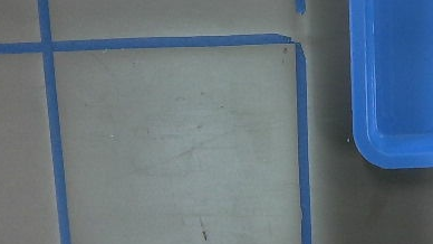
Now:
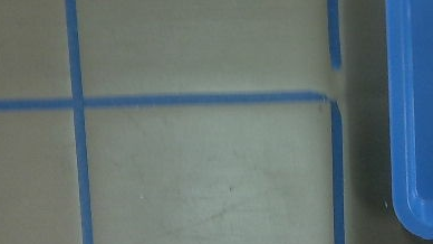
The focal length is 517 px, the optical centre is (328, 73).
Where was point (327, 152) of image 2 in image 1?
[292, 93]
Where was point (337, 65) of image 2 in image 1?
[301, 9]
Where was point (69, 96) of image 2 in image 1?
[38, 41]
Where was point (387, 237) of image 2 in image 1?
[349, 173]
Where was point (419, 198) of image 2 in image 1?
[378, 132]
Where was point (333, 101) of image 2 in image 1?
[297, 43]
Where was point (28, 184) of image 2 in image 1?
[0, 124]
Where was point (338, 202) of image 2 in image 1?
[303, 140]
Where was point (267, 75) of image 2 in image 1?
[233, 18]
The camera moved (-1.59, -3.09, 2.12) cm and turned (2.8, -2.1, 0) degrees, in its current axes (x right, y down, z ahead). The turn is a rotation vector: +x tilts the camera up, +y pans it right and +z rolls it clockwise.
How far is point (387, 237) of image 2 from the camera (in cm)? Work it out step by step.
Match in image 1: (349, 173)
Lens distortion: small
With the camera's turn undone = (349, 173) rotated by (-2.8, 2.1, 0) degrees = (368, 200)
Shift in y = 200 - 237 = -37 px
Pixels from centre = 200 - 73 = 127 px
Depth = (focal length * move down - pixels from centre * move ahead) / shift = (517 * (-3.09) - 127 * 2.12) / (-37) = (-1597.53 - 269.24) / (-37) = -1866.77 / (-37) = 50.5 cm
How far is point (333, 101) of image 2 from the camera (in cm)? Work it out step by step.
Match in image 1: (297, 43)
Lens distortion: small
With the camera's turn undone = (297, 43) rotated by (-2.8, 2.1, 0) degrees = (316, 68)
Shift in y = 68 - 101 = -33 px
Pixels from centre = 68 - 73 = -5 px
Depth = (focal length * move down - pixels from centre * move ahead) / shift = (517 * (-3.09) - (-5) * 2.12) / (-33) = (-1597.53 - (-10.6)) / (-33) = -1586.93 / (-33) = 48.1 cm
